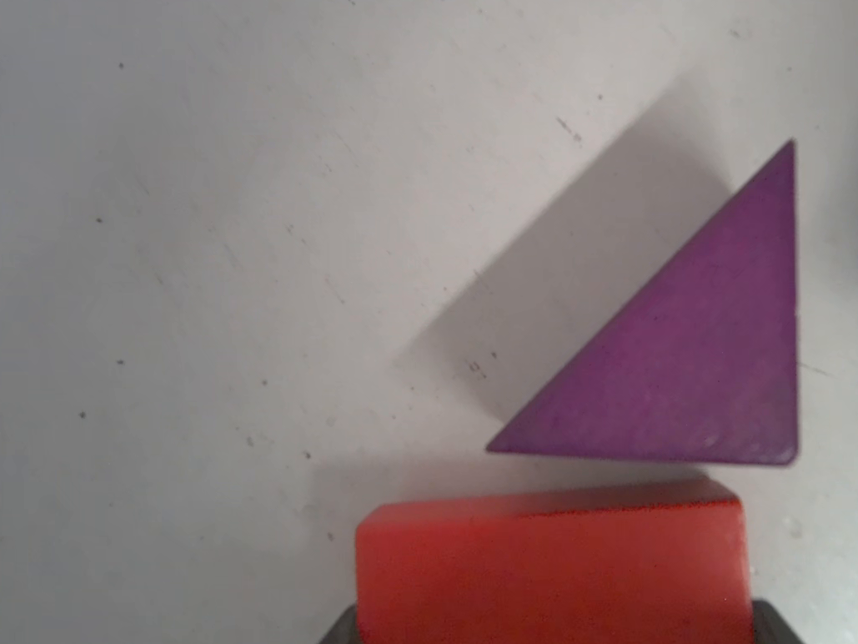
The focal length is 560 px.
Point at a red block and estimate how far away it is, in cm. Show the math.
Position in the image: (557, 607)
Endpoints: (358, 621), (748, 593)
Span in the image = sqrt((748 - 358)**2 + (621 - 593)**2) = 391 px
Actual span ~ 5.9 cm
Distance = focal length * actual span / span in the image = 560 * 5.9 / 391 = 8.5 cm
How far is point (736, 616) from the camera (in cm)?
8.3
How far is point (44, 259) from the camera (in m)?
0.109
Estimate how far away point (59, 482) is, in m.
0.104
